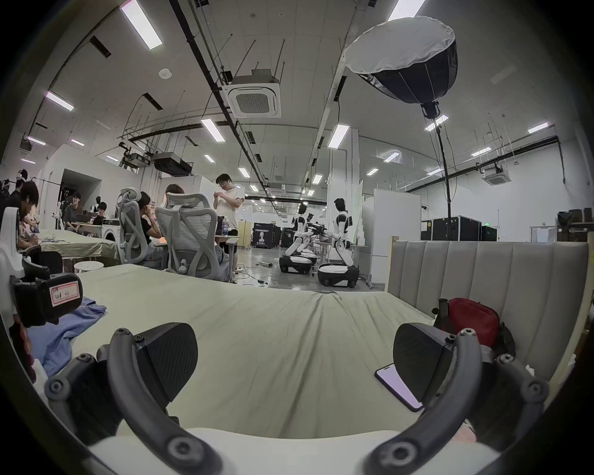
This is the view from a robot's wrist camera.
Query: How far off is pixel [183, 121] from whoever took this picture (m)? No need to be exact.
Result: Approximately 4.39 m.
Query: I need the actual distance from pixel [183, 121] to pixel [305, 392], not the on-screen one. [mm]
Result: Looks like 7190 mm.
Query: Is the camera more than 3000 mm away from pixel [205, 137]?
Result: Yes
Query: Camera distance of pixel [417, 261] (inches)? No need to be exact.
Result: I'd say 30 in.
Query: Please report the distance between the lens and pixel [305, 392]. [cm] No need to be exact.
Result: It's roughly 27 cm from the lens.
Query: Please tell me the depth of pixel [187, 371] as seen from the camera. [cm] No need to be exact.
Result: It's roughly 7 cm from the lens.
